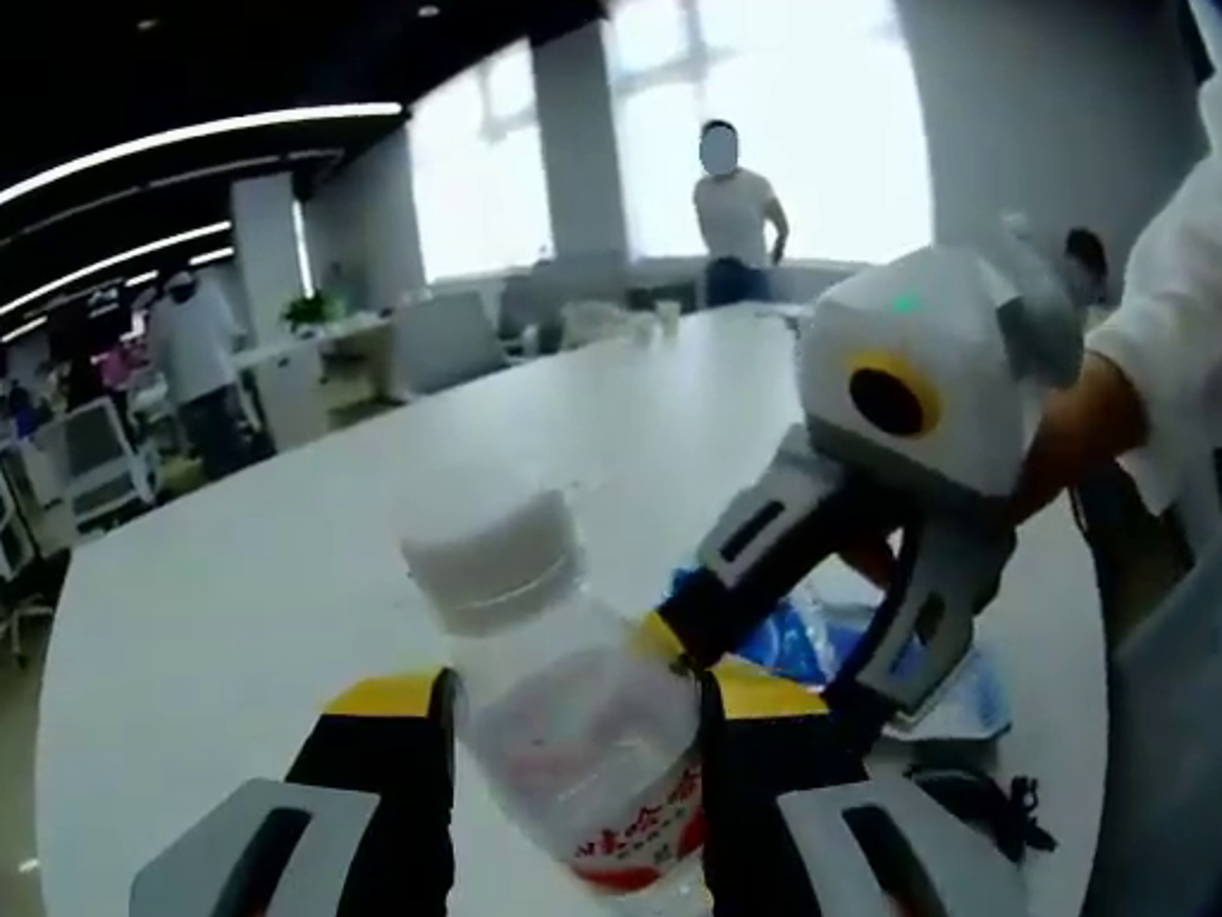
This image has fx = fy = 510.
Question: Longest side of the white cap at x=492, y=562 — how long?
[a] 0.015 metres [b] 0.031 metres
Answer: b

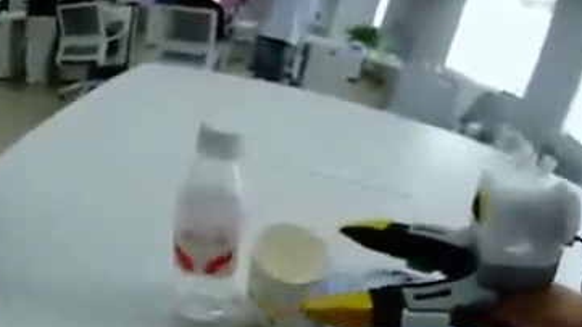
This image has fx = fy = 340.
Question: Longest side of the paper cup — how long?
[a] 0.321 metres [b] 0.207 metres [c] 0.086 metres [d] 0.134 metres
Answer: c

